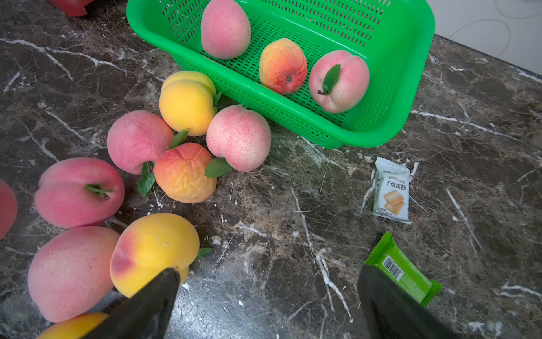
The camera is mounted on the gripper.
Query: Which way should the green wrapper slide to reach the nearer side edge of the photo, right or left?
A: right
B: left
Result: A
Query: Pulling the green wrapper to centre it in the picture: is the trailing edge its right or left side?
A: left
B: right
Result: B
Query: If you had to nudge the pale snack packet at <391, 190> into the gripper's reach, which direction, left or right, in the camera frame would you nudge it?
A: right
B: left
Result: B
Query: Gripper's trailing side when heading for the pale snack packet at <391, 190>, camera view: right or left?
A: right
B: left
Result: B
